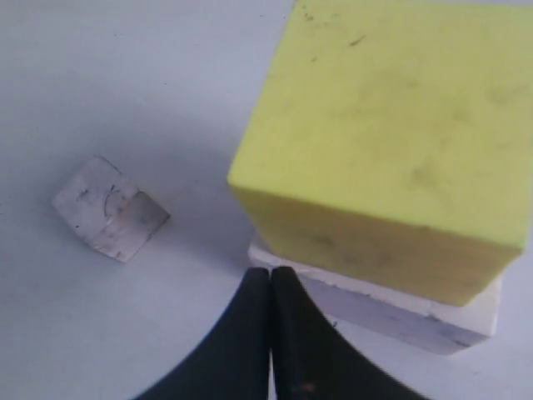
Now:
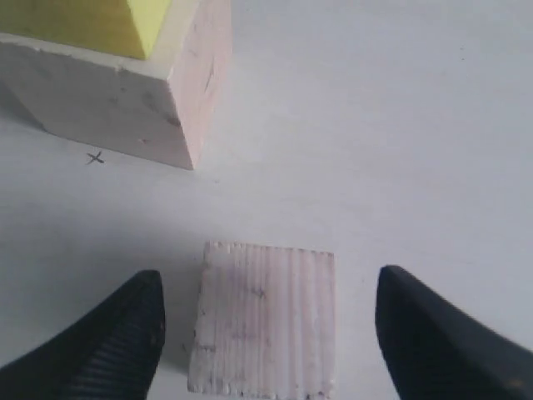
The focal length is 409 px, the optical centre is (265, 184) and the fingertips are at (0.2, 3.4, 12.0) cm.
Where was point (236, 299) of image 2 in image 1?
out of view
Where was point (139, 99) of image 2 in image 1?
[433, 329]
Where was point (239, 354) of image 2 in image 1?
out of view
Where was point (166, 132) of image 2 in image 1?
[444, 343]
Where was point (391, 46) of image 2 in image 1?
out of view
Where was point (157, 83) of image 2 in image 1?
[473, 334]
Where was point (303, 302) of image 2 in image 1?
out of view
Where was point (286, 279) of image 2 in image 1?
out of view
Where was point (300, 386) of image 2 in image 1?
out of view
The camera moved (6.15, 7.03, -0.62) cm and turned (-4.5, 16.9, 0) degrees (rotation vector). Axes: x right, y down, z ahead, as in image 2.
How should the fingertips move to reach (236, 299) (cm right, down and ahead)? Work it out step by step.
Same point in image 1: out of view, so can't triangulate
Depth: about 14.8 cm
Right of the camera = (x - centre x) * depth / focal length = (236 - 265) * 14.8 / 409 = -1.0 cm
Down from the camera = (y - centre y) * depth / focal length = (299 - 184) * 14.8 / 409 = 4.2 cm
From the fingertips = (right, down, depth) - fingertips = (-1.0, 4.2, 14.8) - (0.2, 3.4, 12.0) = (-1.2, 0.8, 2.8) cm
Would closing now pinch that exact spot? no
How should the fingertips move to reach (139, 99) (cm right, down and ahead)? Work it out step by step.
Same point in image 1: (433, 329)
Lens distortion: small
Corrected for the turn = (433, 329) rotated by (4.5, -16.9, 0) degrees = (302, 285)
Shift in y = 285 - 99 = 186 px
Pixels from centre = 285 - 184 = 101 px
Depth = (focal length * move down - pixels from centre * move ahead) / shift = (409 * 7.03 - 101 * (-0.62)) / 186 = (2875.27 - (-62.62)) / 186 = 2937.89 / 186 = 15.8 cm
Right of the camera = (x - centre x) * depth / focal length = (139 - 265) * 15.8 / 409 = -4.9 cm
Down from the camera = (y - centre y) * depth / focal length = (99 - 184) * 15.8 / 409 = -3.3 cm
From the fingertips = (right, down, depth) - fingertips = (-4.9, -3.3, 15.8) - (0.2, 3.4, 12.0) = (-5.1, -6.7, 3.8) cm
Would closing now pinch that exact spot? no
